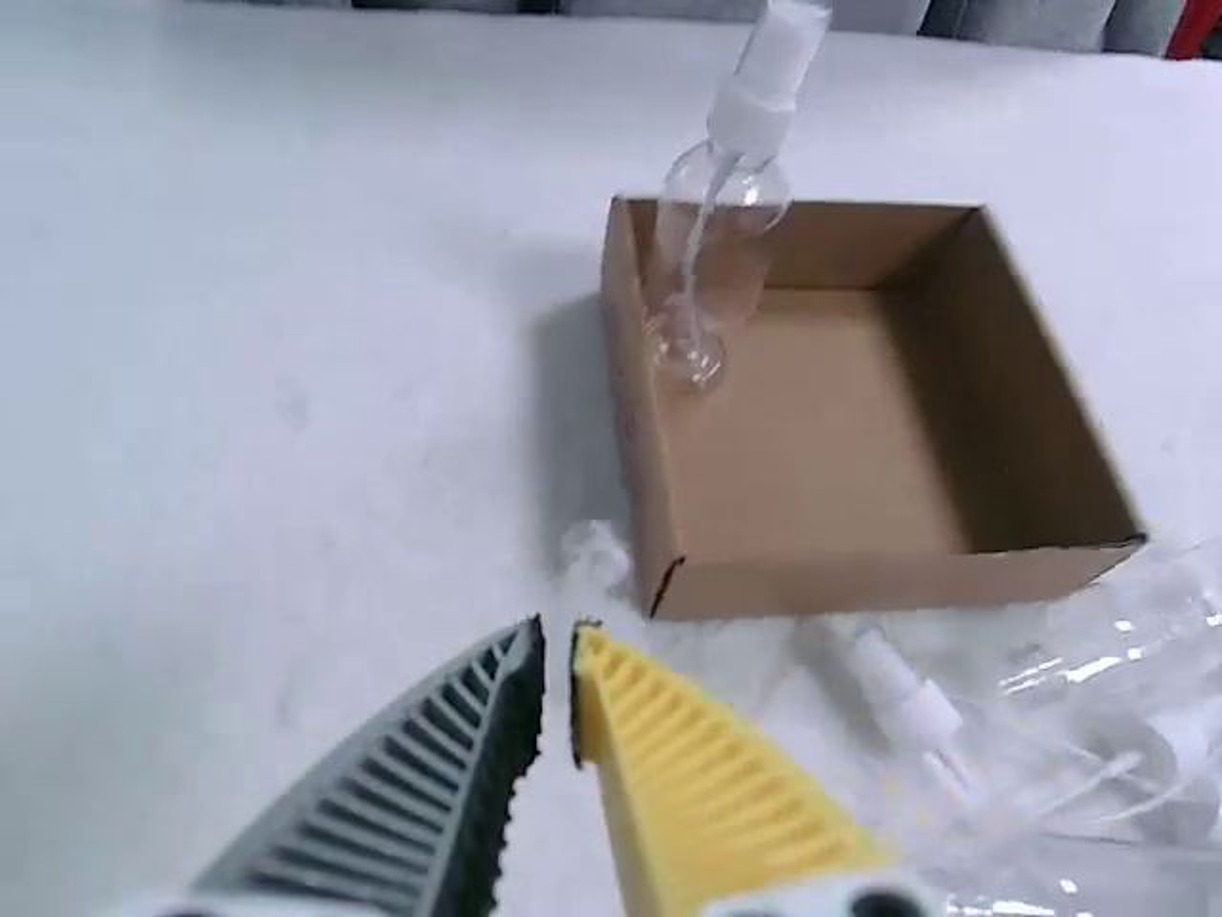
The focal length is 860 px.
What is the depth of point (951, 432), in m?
0.34
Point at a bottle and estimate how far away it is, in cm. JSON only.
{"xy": [715, 239], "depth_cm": 28.6}
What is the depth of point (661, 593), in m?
0.28
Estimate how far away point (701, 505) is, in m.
0.31
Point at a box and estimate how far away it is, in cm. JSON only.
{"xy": [1012, 363], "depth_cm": 32.4}
